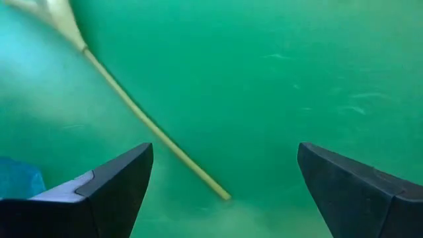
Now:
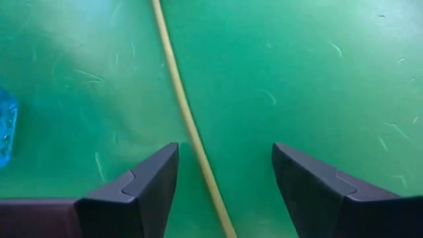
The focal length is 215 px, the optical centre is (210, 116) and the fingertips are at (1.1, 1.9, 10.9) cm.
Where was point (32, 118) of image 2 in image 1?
[51, 172]
